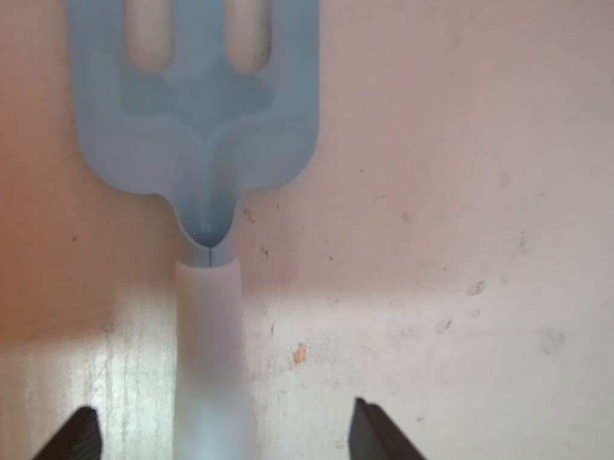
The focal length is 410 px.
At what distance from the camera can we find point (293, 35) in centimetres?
10.5

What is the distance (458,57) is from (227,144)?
2.98 inches

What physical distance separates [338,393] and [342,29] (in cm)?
10.7

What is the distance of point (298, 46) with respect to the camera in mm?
106

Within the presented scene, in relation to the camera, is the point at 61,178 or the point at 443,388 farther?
the point at 443,388

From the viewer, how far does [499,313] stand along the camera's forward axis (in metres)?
0.157

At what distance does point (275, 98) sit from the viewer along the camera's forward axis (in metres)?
0.106

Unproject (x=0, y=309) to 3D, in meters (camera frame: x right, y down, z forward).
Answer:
(-0.083, 0.021, 0.100)

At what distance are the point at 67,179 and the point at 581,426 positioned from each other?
7.97 inches

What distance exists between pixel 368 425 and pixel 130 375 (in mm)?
69

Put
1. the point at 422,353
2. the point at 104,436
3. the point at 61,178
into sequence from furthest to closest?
1. the point at 422,353
2. the point at 104,436
3. the point at 61,178

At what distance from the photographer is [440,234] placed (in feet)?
0.465

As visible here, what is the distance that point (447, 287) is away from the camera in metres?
0.147

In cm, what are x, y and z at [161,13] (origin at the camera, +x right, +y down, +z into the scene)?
(-3.8, -5.3, 9.7)

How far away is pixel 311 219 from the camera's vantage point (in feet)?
0.410

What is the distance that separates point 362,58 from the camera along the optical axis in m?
0.119

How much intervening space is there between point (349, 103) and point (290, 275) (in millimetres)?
51

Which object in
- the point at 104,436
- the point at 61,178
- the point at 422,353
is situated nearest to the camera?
the point at 61,178

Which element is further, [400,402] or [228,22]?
[400,402]

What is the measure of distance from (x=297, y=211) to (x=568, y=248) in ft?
0.327

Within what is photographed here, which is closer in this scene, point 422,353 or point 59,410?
point 59,410

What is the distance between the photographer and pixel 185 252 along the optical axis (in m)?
0.110

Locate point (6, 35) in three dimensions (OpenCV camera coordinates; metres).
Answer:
(-0.074, -0.045, 0.086)
